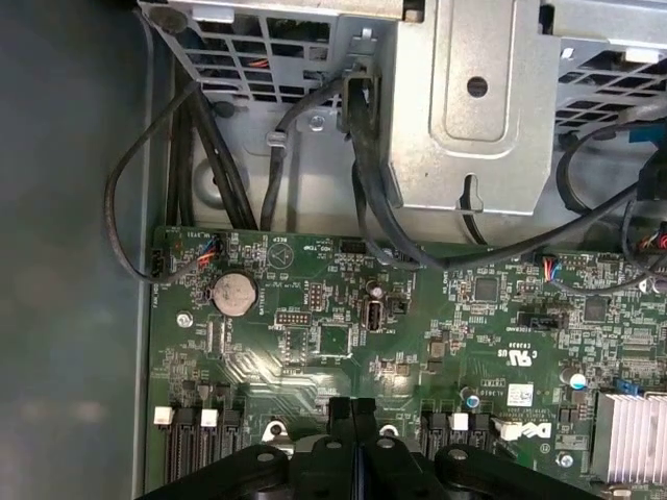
Q1. I want the depth gap: how far behind the grey drive cage near x=469, y=104 is the finned heat sink near x=631, y=431?
1: 85 mm
2: 54 mm
3: 34 mm
A1. 1

Q2. how far away is pixel x=155, y=481 from the camera in this shot
1: 406 mm
2: 48 mm
3: 98 mm
4: 199 mm
A2. 4

Q3. Depth of pixel x=617, y=445 from the viewer?
1: 103 mm
2: 203 mm
A3. 2

Q4. which is nearer, pixel x=500, y=206 or pixel x=221, y=110
1: pixel x=500, y=206
2: pixel x=221, y=110
A4. 1

